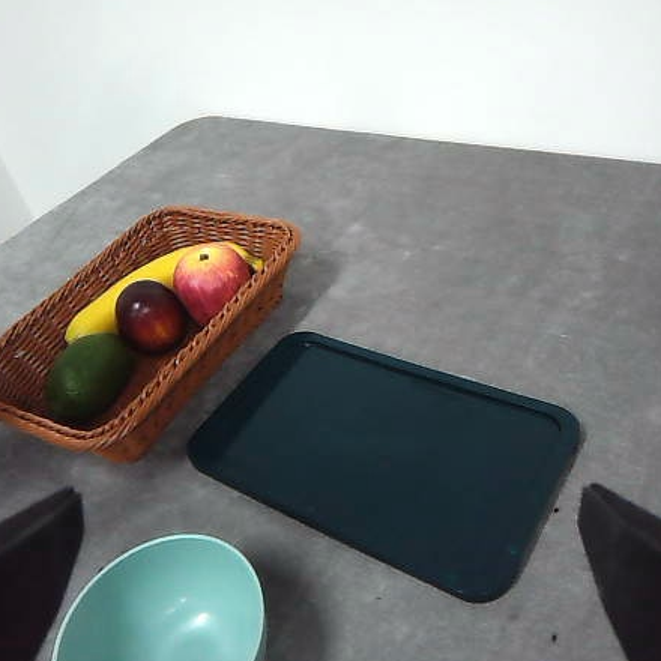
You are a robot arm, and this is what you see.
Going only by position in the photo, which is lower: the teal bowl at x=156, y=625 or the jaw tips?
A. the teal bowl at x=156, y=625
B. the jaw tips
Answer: A
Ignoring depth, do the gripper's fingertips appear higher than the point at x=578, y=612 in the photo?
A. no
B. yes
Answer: B
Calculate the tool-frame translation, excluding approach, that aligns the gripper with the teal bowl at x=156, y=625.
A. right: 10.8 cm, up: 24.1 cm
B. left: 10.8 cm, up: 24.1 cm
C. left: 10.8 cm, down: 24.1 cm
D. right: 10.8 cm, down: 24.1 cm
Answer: C
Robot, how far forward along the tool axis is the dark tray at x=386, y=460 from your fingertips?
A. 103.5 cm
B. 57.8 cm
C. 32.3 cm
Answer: C
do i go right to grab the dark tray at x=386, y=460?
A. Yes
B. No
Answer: A
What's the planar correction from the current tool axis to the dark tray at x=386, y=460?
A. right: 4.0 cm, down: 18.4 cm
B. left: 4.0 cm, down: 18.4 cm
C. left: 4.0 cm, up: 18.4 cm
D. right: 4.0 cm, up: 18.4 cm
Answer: A
